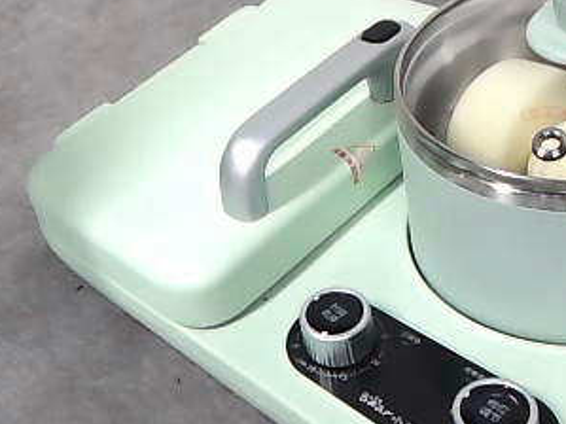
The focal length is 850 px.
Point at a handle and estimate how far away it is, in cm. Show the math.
Position in the image: (370, 55)
Endpoints: (222, 197), (412, 26)
Size in the image = √((412 - 222)² + (197 - 26)²) = 256 px
True size ≈ 13.3 cm
Distance = focal length × true size / size in the image = 850 × 13.3 / 256 = 44.2 cm
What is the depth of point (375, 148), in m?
0.447
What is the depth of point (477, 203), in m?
0.339
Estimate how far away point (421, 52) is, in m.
0.386
